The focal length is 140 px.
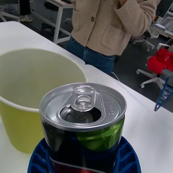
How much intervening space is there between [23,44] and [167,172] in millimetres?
873

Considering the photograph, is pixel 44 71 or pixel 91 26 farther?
pixel 91 26

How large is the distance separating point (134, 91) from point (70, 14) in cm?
383.0

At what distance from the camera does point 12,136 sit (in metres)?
0.326

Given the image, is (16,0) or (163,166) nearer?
(163,166)

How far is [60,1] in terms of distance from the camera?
198.9cm

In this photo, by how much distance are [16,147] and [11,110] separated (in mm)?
200

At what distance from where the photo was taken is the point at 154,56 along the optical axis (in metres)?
2.225

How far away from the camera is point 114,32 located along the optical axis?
0.725 meters

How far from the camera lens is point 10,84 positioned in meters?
0.360

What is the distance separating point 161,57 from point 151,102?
5.509 ft

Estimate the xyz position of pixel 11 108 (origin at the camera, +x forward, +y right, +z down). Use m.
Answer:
(0.234, -0.125, 0.038)

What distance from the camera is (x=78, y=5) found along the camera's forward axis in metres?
0.747

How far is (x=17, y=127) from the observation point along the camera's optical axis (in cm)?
28.2

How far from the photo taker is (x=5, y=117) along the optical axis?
275mm

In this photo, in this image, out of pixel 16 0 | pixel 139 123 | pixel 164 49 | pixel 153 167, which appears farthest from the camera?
pixel 16 0

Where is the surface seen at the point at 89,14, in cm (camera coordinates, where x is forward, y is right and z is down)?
(71.6, 1.5, -35.9)

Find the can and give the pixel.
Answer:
(83, 129)
